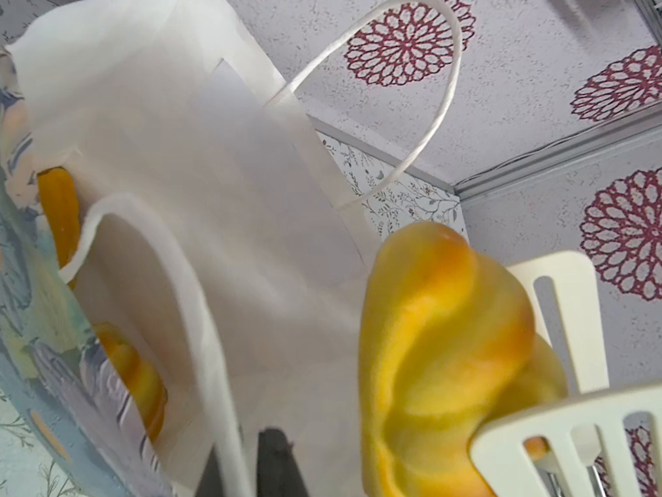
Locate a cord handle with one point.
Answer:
[195,304]

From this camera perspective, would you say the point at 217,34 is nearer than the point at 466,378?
No

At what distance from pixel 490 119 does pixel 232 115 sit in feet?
2.315

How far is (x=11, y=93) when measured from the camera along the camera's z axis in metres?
0.113

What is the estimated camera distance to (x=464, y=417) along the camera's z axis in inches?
5.05

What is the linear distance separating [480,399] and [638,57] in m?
0.789

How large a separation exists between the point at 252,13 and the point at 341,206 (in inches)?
15.51

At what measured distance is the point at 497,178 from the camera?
3.286 feet

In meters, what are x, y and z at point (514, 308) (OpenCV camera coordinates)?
(0.048, 0.015, 0.133)

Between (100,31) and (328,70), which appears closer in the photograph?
(100,31)

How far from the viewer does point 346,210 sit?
0.231m

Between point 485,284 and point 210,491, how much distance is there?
90mm

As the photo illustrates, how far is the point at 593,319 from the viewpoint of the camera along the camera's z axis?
177mm

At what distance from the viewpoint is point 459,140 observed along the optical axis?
87.9 centimetres

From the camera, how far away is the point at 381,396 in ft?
0.434

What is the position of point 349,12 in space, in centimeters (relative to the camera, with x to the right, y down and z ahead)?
(2.1, -28.2, 54.5)

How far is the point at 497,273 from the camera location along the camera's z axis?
13.8 cm

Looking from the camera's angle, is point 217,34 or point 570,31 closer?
point 217,34
